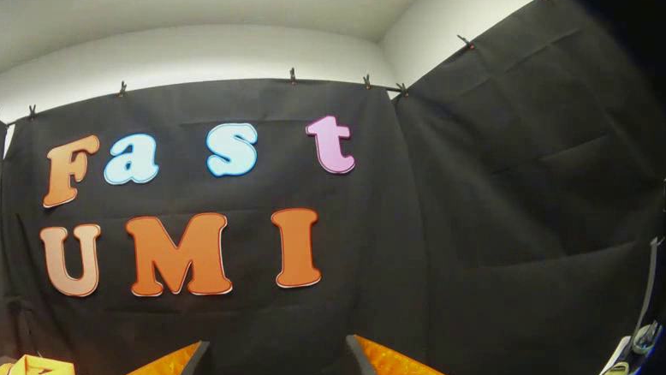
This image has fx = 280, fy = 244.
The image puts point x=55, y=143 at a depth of 73.5 cm.
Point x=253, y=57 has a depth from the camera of 144.8 cm.
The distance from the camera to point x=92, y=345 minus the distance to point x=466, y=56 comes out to -47.6 cm.
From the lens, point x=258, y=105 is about 111.8 cm away.
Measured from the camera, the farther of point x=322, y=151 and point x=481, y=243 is point x=322, y=151.
